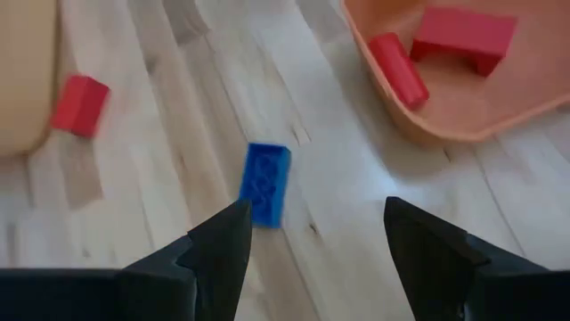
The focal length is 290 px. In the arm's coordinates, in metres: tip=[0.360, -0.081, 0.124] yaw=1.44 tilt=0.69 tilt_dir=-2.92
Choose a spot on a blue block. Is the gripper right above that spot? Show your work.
Blue block: pixel (268, 160)
Where the gripper would land: (346, 228)
Offset right in the image ≈ -0.057 m
Offset up in the image ≈ 0.054 m
Image right, in the arm's axes = (cos(yaw), sin(yaw)) = (cos(1.44), sin(1.44)) = (0.130, 0.991)
Image up, in the arm's axes = (-sin(yaw), cos(yaw)) = (-0.991, 0.130)
Move = offset right · image right + offset up · image up = -0.057 · (0.130, 0.991) + 0.054 · (-0.991, 0.130) = (-0.061, -0.049) m
Goal = tip + move = (0.360, -0.081) + (-0.061, -0.049) = (0.299, -0.130) m
Length of the move = √((-0.061)² + (-0.049)²) = 0.078 m
Lined up (within 0.02 m)? 0.078 ≥ 0.02, so no
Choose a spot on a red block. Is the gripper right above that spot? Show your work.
Red block: pixel (84, 94)
Where the gripper would land: (346, 228)
Offset right in the image ≈ -0.260 m
Offset up in the image ≈ 0.137 m
Image right, in the arm's axes = (cos(yaw), sin(yaw)) = (cos(1.44), sin(1.44)) = (0.130, 0.991)
Image up, in the arm's axes = (-sin(yaw), cos(yaw)) = (-0.991, 0.130)
Move = offset right · image right + offset up · image up = -0.260 · (0.130, 0.991) + 0.137 · (-0.991, 0.130) = (-0.170, -0.240) m
Goal = tip + move = (0.360, -0.081) + (-0.170, -0.240) = (0.190, -0.321) m
Length of the move = √((-0.170)² + (-0.240)²) = 0.294 m
Lined up (within 0.02 m)? 0.294 ≥ 0.02, so no
